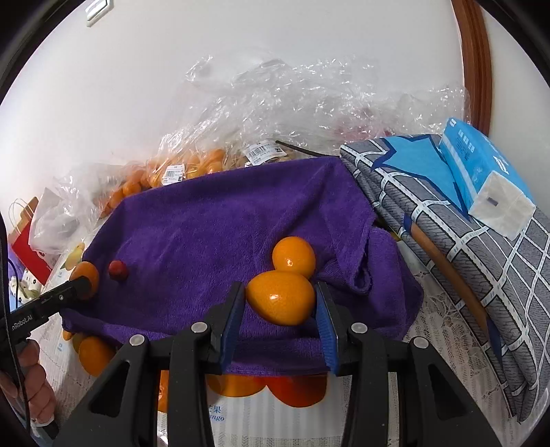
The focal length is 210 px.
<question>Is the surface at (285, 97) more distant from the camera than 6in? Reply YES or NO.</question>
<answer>YES</answer>
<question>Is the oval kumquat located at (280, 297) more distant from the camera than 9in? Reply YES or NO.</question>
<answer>NO</answer>
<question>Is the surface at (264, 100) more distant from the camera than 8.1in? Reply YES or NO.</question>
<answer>YES</answer>
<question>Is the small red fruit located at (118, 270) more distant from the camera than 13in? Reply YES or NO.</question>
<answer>NO</answer>
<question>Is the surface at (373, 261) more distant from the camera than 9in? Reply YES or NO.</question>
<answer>NO</answer>
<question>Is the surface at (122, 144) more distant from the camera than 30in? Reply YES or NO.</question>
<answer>NO</answer>
